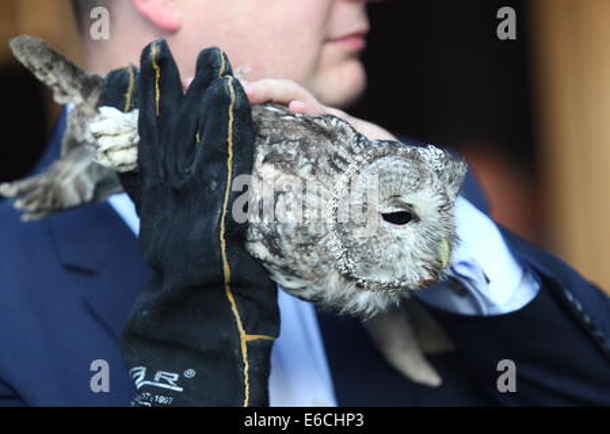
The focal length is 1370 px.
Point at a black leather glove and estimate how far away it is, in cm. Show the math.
Position in the image: (195, 244)
Opposite edges: (163, 41), (206, 404)
Apparent size = sqrt((206 - 163)**2 + (404 - 41)**2) = 366 px
Actual size ~ 26.0 cm
Depth = focal length * actual size / apparent size = 1370 * 26.0 / 366 = 97.3 cm
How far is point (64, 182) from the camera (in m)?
1.152
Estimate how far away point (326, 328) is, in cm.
121.6
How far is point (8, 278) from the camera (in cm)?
118.8
